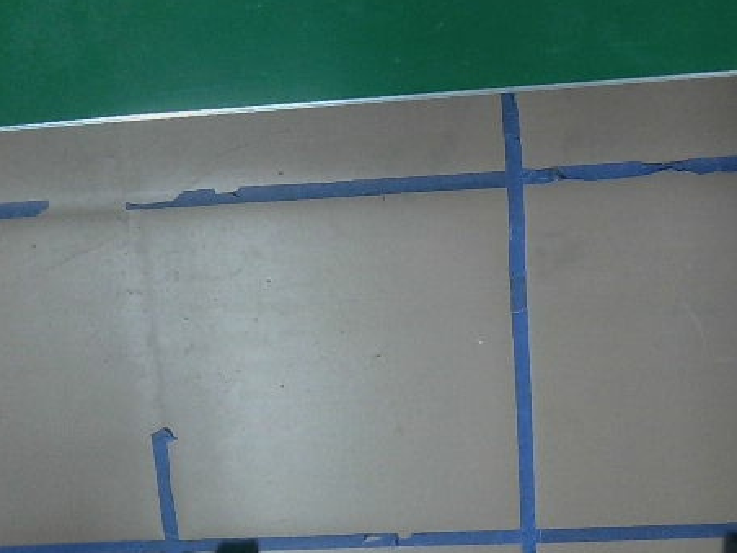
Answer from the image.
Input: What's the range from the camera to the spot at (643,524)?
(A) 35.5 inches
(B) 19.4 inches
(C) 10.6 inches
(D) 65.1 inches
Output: (B)
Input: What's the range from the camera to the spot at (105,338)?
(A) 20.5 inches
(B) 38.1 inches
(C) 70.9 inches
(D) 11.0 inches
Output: (A)
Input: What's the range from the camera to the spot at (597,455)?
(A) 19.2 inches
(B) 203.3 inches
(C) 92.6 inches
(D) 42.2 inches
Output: (A)
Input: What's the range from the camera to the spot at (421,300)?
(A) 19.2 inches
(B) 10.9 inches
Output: (A)
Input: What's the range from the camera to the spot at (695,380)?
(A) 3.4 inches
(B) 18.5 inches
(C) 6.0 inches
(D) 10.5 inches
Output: (B)
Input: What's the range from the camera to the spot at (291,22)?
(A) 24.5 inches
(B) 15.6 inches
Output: (B)
